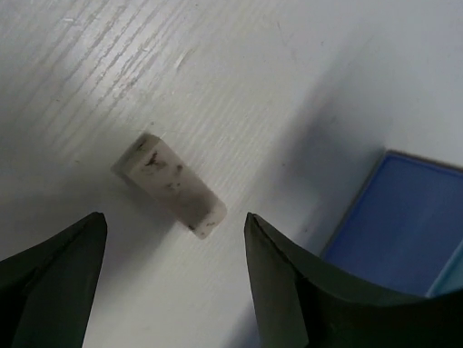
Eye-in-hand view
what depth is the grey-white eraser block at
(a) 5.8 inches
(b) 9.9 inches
a
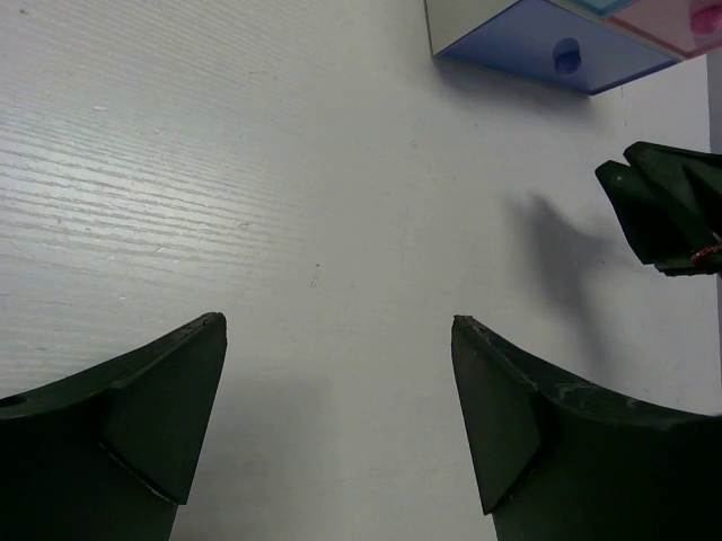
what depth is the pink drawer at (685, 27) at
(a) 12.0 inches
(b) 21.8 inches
a
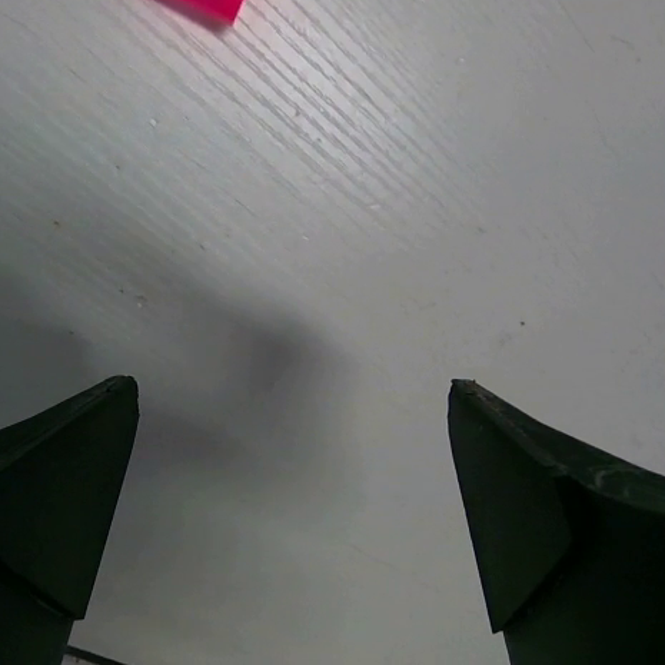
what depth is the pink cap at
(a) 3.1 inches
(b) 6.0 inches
b
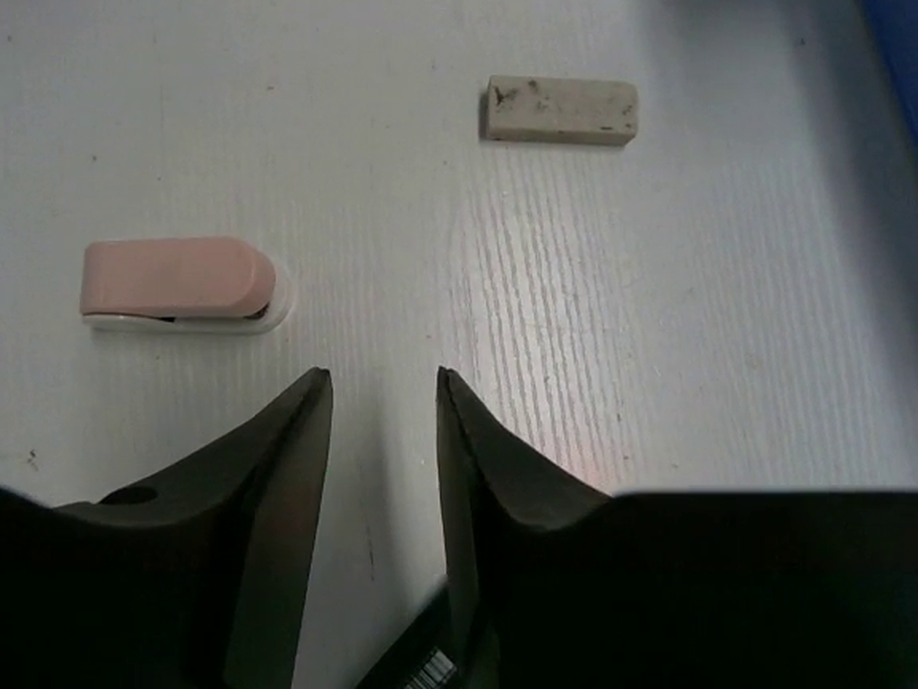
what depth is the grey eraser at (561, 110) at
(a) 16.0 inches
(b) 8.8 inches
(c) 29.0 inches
b
